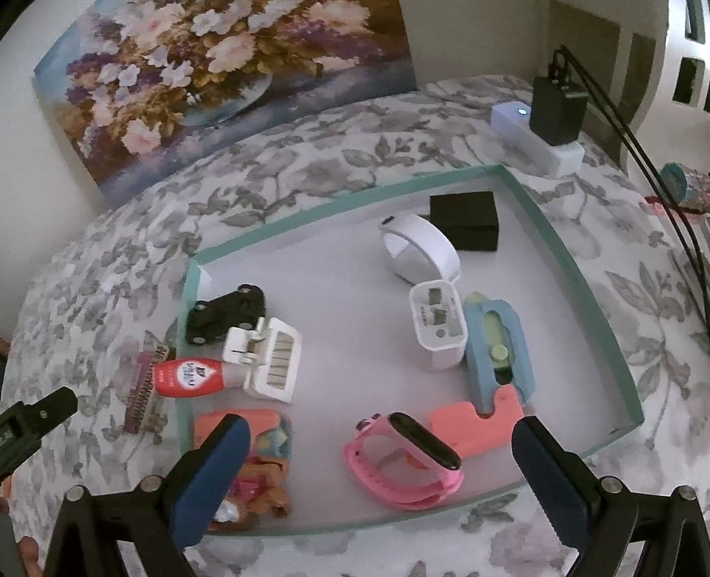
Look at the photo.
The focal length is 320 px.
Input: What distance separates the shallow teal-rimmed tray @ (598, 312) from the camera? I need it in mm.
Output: I'd say 158 millimeters.
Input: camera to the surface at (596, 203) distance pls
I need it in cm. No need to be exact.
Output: 23 centimeters.
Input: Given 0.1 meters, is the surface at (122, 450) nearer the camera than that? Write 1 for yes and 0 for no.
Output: 0
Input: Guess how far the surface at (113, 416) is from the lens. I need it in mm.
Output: About 239 millimeters from the camera.
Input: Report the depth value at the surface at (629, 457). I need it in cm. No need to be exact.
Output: Estimated at 12 centimeters.
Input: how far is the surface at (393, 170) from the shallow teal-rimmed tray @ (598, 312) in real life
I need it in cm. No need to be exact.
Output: roughly 23 centimeters
